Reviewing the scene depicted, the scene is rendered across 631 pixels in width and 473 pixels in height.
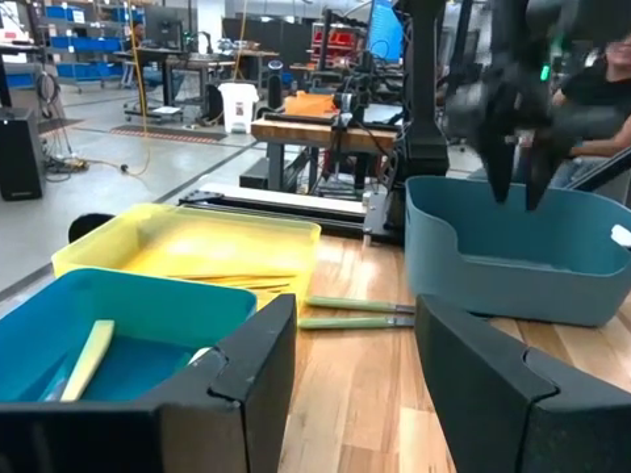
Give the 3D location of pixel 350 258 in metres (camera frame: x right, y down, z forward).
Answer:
(0.052, 0.032, 0.631)

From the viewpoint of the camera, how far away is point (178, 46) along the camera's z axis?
5268 mm

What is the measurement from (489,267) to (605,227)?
21.7cm

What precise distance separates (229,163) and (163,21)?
2.270 meters

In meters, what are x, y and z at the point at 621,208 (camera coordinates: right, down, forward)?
(0.389, -0.036, 0.531)

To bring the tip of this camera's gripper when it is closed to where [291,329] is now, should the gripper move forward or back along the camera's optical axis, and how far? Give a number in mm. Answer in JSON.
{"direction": "back", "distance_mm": 21}

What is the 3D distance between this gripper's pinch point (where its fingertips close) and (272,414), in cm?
4.1

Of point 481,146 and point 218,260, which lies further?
point 218,260

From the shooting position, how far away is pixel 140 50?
208.83 inches

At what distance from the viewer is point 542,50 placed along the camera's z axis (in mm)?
385

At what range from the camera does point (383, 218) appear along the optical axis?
72.0 cm

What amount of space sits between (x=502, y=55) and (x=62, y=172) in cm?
419.4

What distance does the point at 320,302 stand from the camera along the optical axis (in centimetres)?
50.4

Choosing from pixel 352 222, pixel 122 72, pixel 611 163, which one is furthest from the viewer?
pixel 122 72

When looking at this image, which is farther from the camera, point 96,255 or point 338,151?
point 338,151

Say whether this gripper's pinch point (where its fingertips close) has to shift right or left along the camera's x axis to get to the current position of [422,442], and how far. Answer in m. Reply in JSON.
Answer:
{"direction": "right", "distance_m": 0.073}

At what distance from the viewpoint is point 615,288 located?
17.88 inches

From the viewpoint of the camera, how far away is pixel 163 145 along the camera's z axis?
499.9cm

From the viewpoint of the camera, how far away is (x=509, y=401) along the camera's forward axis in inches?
2.51

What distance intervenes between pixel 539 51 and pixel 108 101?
22.120ft

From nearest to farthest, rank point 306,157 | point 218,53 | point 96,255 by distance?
point 96,255
point 306,157
point 218,53

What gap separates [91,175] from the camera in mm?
3793

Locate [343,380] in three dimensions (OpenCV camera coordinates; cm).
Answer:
(2.6, 13.3, 39.2)

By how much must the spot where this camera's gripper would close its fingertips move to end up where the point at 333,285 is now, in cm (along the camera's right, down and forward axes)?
(1.1, 4.4, 44.4)

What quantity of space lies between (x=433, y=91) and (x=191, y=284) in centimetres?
43.8

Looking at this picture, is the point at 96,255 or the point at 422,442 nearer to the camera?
the point at 422,442

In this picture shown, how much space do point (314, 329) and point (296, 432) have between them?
0.140 metres
